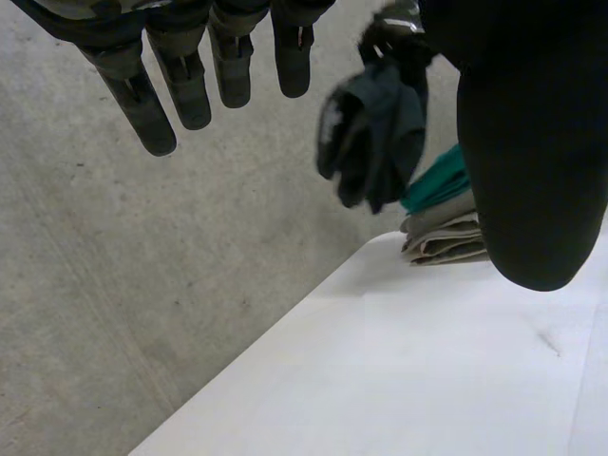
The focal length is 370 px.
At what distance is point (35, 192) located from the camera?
1.778ft

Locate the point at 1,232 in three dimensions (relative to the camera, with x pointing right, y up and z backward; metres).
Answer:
(-0.418, -0.001, -0.509)

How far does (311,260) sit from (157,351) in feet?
1.269

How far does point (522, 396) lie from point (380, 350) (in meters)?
0.196

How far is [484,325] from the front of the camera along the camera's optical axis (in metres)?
0.456

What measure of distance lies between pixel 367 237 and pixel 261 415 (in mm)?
612

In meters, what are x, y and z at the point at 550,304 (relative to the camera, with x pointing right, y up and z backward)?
(0.290, -0.087, -0.437)

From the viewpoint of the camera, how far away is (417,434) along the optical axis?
35.2 centimetres

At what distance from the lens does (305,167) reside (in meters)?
0.905

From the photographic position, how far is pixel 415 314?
0.549 meters

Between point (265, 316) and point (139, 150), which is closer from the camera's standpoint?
point (139, 150)

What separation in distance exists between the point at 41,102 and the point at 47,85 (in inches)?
1.15

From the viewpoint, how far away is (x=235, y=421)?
0.511 metres

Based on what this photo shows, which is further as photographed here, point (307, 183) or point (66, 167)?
point (307, 183)

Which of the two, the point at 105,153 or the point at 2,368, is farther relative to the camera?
the point at 105,153

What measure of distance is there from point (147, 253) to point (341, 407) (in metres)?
0.405

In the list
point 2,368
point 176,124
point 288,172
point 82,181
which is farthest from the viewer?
point 288,172

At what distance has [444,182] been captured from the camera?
64.4cm

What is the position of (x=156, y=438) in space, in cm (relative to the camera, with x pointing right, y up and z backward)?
(-23.0, -32.1, -57.2)

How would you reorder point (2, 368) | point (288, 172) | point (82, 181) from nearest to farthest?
point (2, 368) → point (82, 181) → point (288, 172)

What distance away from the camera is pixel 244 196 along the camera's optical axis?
77.9cm

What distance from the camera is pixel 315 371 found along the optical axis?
0.532 metres

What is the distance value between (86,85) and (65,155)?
0.129 m
